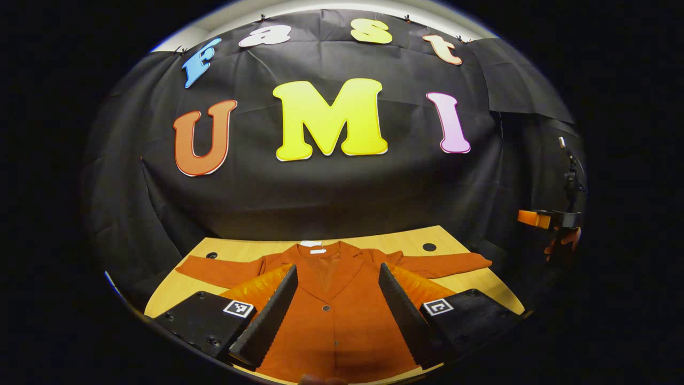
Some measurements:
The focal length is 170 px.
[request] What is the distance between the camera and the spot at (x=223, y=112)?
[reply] Depth: 41.3 cm.
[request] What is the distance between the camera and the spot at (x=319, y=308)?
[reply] Depth: 31.1 cm.
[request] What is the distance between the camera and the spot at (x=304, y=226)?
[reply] Depth: 59.4 cm.
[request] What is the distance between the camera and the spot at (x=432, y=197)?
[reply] Depth: 58.9 cm.
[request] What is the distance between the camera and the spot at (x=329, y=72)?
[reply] Depth: 41.3 cm.
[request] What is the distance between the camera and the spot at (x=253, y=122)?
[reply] Depth: 44.0 cm.
